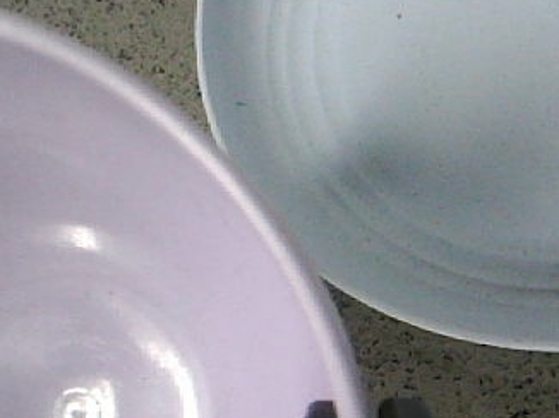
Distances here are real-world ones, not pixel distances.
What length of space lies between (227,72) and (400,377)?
10.9cm

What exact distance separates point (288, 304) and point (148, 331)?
1.62 inches

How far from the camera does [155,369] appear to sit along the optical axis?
154mm

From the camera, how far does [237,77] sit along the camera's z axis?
272 millimetres

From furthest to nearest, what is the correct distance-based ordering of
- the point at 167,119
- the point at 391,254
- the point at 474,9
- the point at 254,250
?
the point at 474,9
the point at 391,254
the point at 254,250
the point at 167,119

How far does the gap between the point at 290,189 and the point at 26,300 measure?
108 millimetres

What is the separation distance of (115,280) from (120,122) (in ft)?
0.13

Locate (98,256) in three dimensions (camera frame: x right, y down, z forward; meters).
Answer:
(-0.031, 0.008, 0.152)

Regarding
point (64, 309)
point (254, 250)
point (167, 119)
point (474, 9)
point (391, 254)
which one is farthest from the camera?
point (474, 9)

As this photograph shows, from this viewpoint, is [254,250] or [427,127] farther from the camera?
[427,127]

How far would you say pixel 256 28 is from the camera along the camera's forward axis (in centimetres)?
28.2

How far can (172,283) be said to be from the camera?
0.15 meters

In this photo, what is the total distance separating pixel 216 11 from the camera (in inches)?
10.92

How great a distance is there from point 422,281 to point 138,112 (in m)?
0.14

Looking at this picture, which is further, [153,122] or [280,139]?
[280,139]

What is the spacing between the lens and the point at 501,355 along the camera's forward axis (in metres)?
0.24

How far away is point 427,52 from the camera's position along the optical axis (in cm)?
26.6

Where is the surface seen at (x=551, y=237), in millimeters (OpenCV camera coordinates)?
(77, 8, 234)

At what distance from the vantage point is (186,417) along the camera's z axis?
5.99 inches

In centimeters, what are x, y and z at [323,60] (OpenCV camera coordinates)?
(1.4, -4.8, 27.8)

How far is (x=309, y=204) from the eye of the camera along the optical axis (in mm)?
252
